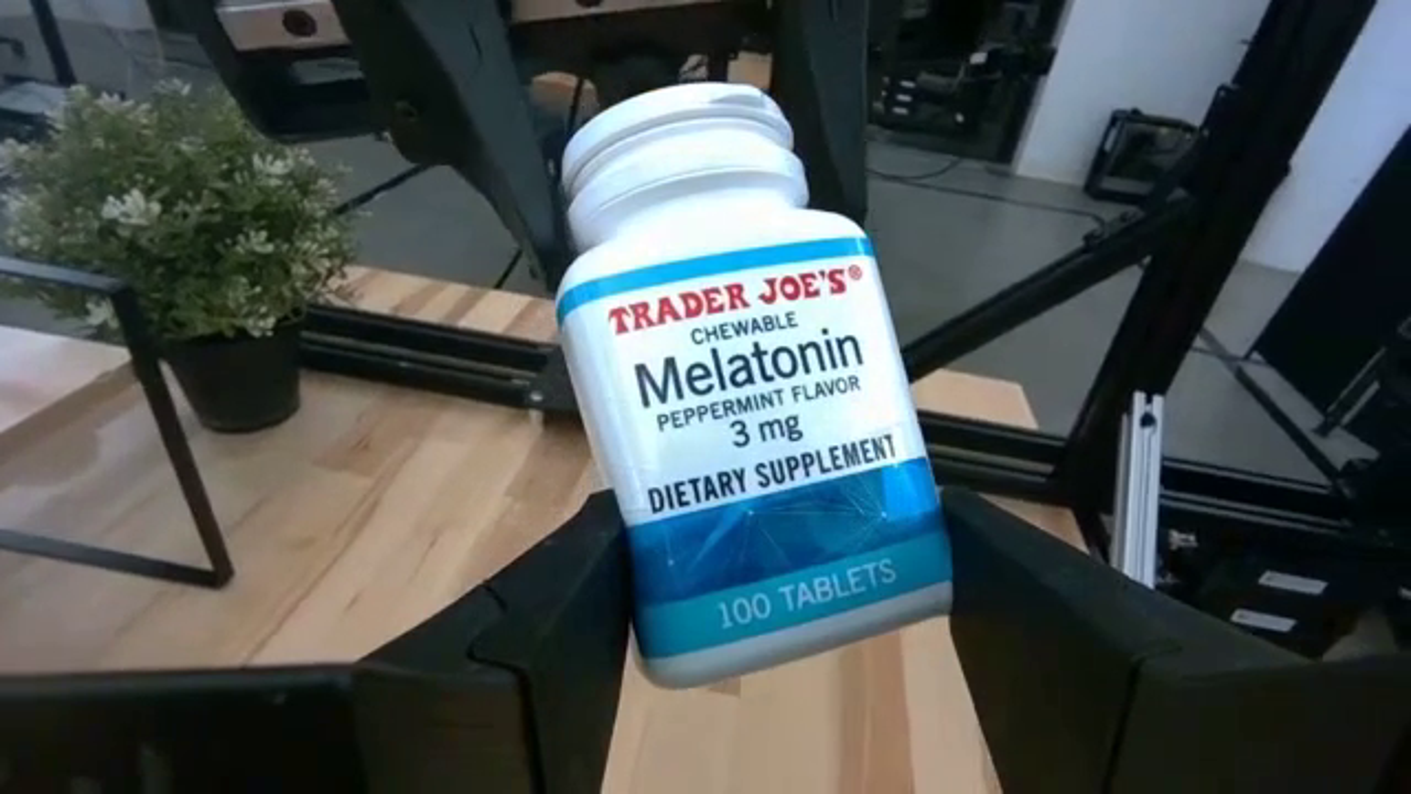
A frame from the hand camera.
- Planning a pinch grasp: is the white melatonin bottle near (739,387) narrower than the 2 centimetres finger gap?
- No
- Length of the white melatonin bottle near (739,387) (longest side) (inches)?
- 3.3 inches
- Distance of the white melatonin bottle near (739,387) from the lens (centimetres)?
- 9.7 centimetres
